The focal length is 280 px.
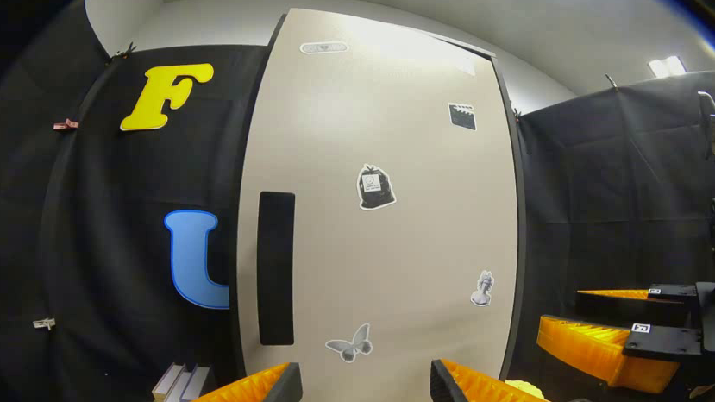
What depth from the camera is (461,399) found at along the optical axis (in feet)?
0.275

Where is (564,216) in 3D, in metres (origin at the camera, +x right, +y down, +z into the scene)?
(0.980, 0.045, 1.043)

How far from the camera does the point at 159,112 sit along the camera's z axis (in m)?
0.676

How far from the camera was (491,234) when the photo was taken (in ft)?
1.068

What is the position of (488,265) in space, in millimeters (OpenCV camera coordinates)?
(168, 90, 316)

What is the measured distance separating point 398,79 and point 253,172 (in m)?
0.239

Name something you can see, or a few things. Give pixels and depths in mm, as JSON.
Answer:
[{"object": "cabinet door", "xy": [385, 266], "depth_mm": 288}, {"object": "dark vertical handle", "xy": [275, 267], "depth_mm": 259}]

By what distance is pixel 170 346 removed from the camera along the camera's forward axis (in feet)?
1.739

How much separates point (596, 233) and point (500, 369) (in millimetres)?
1061

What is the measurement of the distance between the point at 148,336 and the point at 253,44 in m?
1.231

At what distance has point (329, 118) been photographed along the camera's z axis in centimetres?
31.1

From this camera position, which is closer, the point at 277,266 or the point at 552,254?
the point at 277,266

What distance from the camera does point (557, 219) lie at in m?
1.071

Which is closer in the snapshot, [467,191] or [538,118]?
[467,191]

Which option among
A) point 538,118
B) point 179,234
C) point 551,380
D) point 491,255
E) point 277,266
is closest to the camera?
point 277,266

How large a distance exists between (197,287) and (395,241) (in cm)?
59.2

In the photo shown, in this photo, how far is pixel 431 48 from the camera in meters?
0.384

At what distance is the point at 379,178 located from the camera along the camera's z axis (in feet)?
1.009
